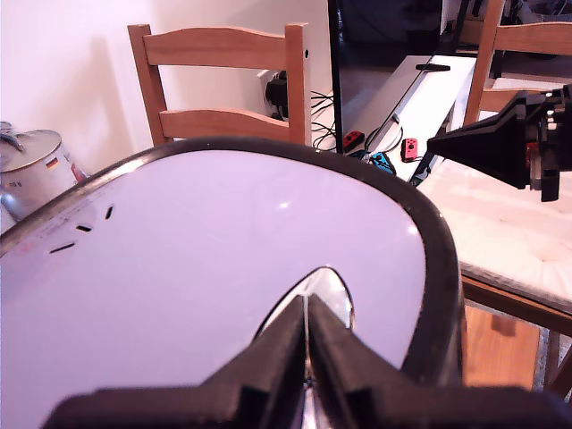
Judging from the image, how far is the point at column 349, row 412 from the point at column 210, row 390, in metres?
Around 0.028 metres.
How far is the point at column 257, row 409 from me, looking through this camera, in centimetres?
Around 6.6 centimetres.
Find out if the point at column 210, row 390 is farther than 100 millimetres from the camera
No.
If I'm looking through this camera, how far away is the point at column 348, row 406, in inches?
Around 2.9 inches.
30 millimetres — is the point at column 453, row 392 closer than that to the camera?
No.
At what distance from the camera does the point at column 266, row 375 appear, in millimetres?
Around 83 millimetres.
